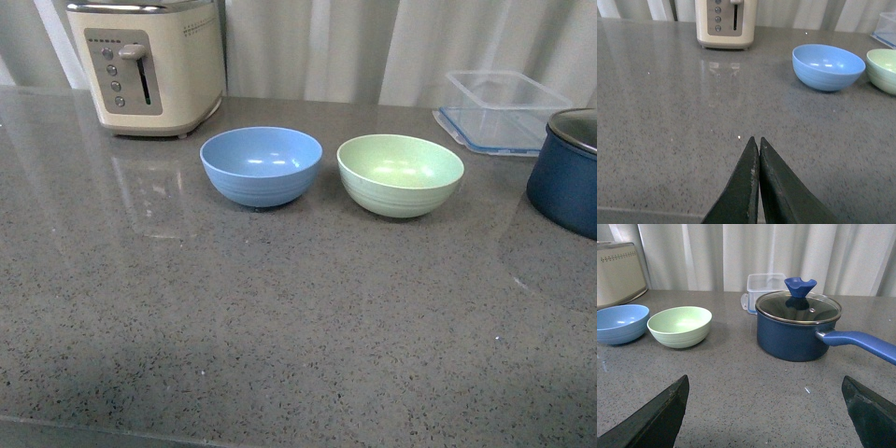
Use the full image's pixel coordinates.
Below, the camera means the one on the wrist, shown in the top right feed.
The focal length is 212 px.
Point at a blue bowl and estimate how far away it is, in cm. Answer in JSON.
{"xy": [828, 66], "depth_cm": 44.9}
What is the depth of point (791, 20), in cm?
75.1
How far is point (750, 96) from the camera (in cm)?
38.1
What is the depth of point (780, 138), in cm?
29.6
